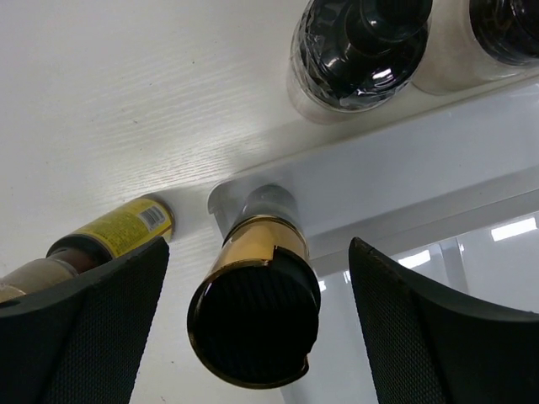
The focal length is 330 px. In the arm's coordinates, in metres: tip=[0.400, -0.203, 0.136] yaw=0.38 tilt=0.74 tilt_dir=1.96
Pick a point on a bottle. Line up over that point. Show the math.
Bottle: at (483, 42)
Where the gripper would land: (256, 242)
Gap right in the image: about 0.110 m
Gap up in the image: about 0.095 m
Image right, in the arm's axes = (cos(yaw), sin(yaw)) = (cos(0.38), sin(0.38)) = (0.929, 0.371)
Image up, in the arm's axes = (-sin(yaw), cos(yaw)) = (-0.371, 0.929)
Move = gap right * image right + gap up * image up = 0.110 * (0.929, 0.371) + 0.095 * (-0.371, 0.929) = (0.067, 0.129) m
New position = tip + move = (0.400, -0.203) + (0.067, 0.129) = (0.467, -0.074) m
Length of the move = sqrt(0.067^2 + 0.129^2) = 0.145 m
Lined up already (within 0.02 m)? 0.145 >= 0.02, so no
